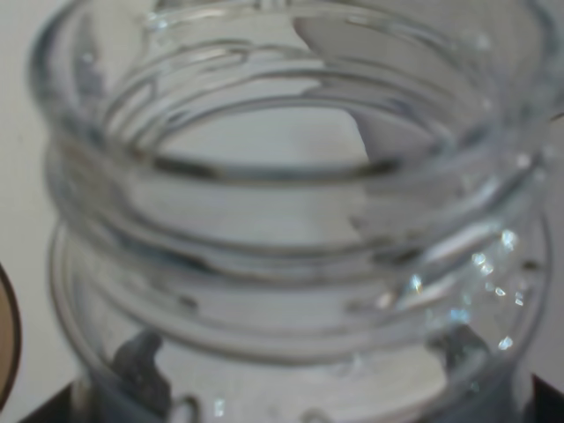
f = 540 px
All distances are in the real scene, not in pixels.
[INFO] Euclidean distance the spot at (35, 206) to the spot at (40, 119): 4.6 cm
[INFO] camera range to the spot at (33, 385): 22.8 cm
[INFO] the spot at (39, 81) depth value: 26.9 cm
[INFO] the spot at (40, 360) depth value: 23.3 cm
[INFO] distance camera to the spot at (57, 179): 25.8 cm
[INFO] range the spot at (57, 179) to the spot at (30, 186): 1.2 cm
